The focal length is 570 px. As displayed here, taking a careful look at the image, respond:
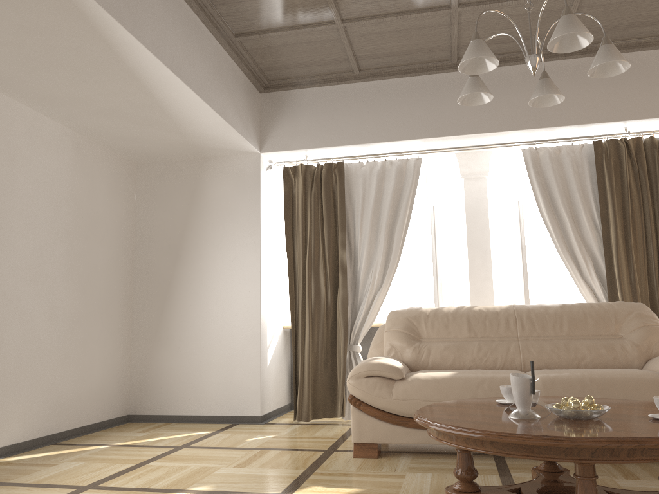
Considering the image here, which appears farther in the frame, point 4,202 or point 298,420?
point 298,420

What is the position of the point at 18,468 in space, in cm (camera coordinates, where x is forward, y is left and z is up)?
(322, 175, -125)

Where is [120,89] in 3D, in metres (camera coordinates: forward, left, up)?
(3.67, 1.35, 1.02)

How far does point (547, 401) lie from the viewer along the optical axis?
8.55ft

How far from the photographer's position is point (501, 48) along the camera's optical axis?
4471 mm

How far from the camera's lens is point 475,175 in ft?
16.8

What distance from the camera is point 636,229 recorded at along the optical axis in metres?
4.40

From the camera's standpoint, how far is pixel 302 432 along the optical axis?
13.8ft

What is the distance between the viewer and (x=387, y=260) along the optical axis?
192 inches

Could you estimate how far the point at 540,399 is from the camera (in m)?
2.68

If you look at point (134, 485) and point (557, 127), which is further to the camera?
point (557, 127)

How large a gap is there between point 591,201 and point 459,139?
3.78ft

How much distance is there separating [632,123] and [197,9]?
337cm

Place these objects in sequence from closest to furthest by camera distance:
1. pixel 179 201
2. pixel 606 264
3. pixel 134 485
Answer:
1. pixel 134 485
2. pixel 606 264
3. pixel 179 201

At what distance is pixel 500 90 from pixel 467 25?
74cm

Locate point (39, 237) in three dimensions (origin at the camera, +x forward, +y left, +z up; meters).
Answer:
(3.97, 2.02, 0.07)

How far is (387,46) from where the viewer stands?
4.40 meters

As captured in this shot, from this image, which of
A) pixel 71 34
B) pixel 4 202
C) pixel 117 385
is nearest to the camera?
pixel 71 34

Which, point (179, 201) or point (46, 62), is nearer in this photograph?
point (46, 62)

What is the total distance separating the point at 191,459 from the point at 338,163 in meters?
2.70

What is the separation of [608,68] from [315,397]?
3320 mm

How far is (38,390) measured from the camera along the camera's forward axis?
388 cm

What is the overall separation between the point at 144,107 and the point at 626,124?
3.66 meters
